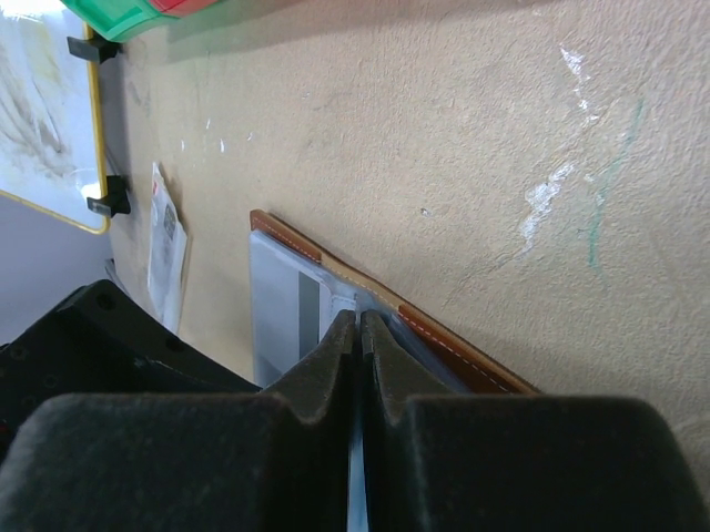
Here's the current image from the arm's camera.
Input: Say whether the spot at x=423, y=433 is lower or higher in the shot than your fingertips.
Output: lower
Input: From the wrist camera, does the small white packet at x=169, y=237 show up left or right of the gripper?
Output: left
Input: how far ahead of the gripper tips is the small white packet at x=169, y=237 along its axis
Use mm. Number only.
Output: 152
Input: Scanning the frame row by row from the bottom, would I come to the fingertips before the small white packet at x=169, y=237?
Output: yes
